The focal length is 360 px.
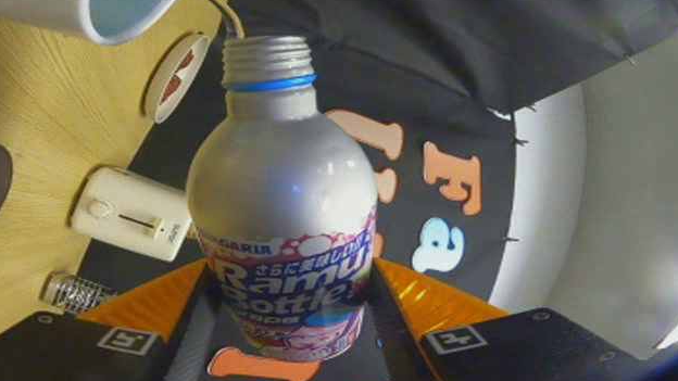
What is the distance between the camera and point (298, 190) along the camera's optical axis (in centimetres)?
9.7

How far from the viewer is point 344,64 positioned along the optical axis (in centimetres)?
106.3

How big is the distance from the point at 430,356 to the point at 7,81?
0.930 ft

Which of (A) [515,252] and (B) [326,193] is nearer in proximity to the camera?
(B) [326,193]

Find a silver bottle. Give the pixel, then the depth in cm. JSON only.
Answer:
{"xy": [283, 188], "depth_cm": 9.6}

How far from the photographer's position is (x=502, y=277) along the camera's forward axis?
1492 millimetres

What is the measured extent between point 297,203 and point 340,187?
14 mm

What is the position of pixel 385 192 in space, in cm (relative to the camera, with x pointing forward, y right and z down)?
(109.9, 14.4, 1.0)

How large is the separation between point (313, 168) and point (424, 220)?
109.2 centimetres

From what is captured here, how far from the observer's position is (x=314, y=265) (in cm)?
10.9

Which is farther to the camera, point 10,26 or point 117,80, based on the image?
point 117,80

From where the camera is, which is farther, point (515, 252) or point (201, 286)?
point (515, 252)

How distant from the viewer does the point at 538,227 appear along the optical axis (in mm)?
1601

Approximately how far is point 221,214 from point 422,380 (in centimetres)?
7.8

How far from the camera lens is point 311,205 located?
0.099 m

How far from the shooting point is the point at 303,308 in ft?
0.396

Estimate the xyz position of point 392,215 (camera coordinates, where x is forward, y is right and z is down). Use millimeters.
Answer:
(1099, 168, 91)

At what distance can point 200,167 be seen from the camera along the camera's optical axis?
102 mm
